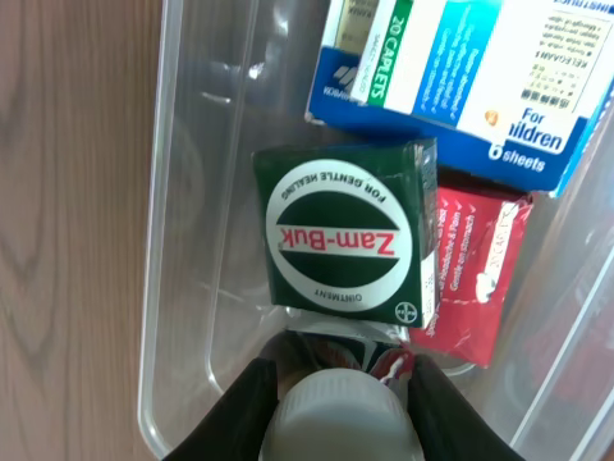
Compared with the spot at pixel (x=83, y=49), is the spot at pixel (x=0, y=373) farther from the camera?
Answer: yes
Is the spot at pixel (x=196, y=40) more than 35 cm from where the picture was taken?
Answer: no
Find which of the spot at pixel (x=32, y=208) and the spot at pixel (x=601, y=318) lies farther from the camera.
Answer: the spot at pixel (x=32, y=208)
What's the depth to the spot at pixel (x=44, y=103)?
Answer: 27.9 cm
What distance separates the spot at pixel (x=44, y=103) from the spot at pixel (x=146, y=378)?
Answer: 19.9 cm
